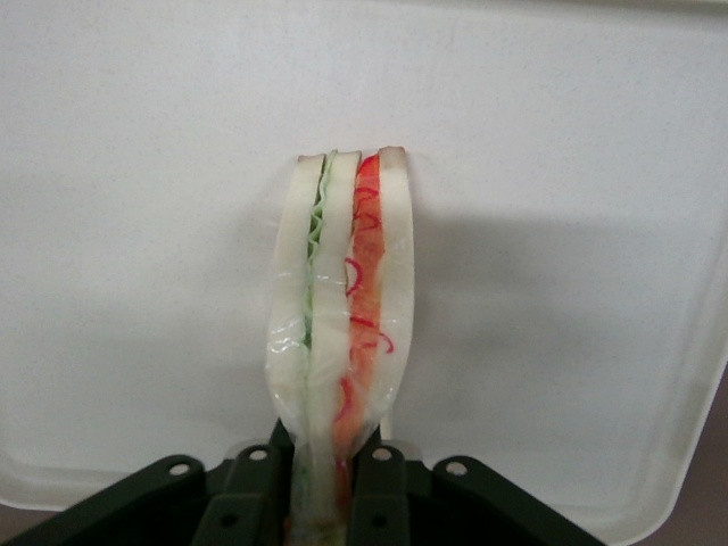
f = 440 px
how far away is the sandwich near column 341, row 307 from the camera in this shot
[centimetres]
13.6
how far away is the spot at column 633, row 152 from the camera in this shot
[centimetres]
18.7
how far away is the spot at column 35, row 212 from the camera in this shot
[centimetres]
20.0
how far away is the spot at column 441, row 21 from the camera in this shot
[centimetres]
17.4
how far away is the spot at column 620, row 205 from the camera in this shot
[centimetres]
19.4
